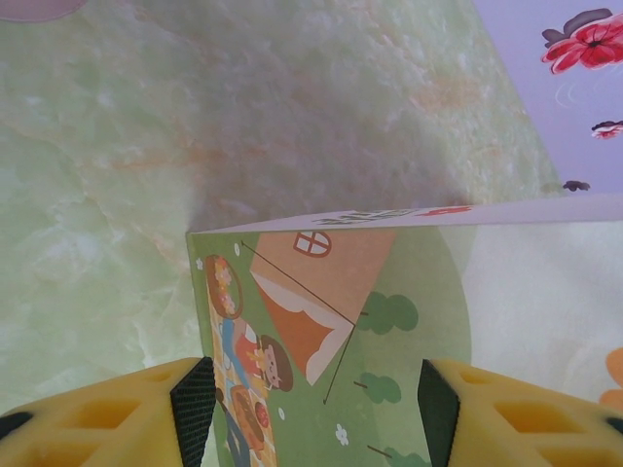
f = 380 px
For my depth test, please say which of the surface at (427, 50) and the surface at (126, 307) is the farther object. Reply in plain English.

The surface at (427, 50) is the more distant one.

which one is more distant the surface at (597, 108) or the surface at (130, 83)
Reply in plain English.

Looks like the surface at (597, 108).

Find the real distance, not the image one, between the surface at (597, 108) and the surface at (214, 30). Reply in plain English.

Roughly 573 millimeters in a straight line.

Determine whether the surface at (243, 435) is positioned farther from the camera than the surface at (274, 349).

yes

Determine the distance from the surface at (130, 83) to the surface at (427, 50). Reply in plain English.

They're about 343 millimeters apart.

